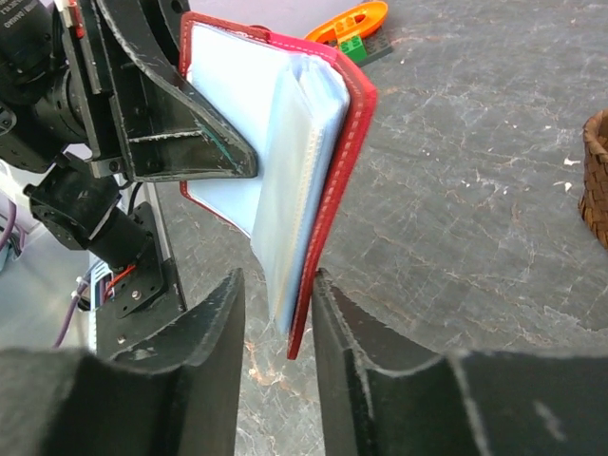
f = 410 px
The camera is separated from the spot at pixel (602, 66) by 14.8in.
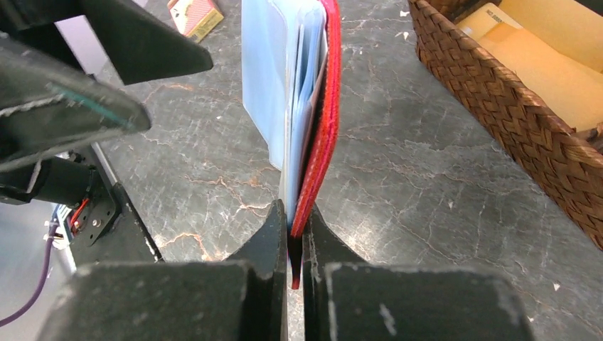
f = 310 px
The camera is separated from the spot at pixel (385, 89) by 10.6in.
